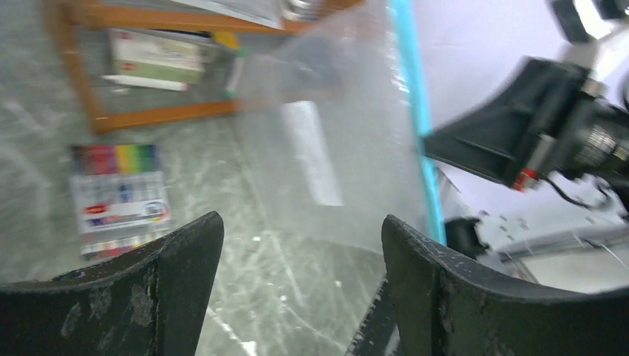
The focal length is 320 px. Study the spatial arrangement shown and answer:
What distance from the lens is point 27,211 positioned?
13.28 inches

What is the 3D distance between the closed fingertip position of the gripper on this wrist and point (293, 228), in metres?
0.381

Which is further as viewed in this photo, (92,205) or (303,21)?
(303,21)

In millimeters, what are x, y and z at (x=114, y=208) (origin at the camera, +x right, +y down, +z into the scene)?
(-235, 33, 374)

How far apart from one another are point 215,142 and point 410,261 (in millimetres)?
453

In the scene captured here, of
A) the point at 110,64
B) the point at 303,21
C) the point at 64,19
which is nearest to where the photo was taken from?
the point at 64,19

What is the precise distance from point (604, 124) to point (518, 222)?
1.146 ft

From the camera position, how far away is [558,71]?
0.771 ft

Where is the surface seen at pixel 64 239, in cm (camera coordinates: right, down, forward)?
(-27.2, 6.5, 34.5)

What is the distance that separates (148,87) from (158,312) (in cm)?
46.3

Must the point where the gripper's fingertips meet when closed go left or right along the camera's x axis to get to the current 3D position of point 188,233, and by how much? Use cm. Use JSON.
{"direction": "left", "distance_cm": 3.8}

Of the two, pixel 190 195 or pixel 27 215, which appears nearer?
pixel 27 215

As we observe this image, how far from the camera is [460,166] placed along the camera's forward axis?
0.933 feet

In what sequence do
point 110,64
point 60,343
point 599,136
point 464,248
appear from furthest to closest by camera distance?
point 464,248 > point 110,64 > point 599,136 > point 60,343

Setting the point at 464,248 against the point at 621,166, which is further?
the point at 464,248

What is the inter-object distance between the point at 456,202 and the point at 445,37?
417 mm

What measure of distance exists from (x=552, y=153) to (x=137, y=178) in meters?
0.438

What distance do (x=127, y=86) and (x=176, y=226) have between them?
214 millimetres

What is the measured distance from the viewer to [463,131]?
0.275 metres

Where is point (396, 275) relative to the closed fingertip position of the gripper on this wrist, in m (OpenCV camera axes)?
(0.037, 0.018, -0.030)

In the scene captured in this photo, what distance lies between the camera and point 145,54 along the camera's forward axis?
432mm

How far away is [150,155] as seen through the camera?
0.426m

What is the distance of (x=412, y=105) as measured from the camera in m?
0.286

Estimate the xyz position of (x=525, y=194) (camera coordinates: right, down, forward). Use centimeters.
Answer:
(52.2, 3.6, 78.1)

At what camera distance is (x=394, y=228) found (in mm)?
124

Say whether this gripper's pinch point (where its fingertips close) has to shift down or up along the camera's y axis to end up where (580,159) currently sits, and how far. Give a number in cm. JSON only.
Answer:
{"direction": "up", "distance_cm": 3.4}

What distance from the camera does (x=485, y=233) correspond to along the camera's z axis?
0.552 meters
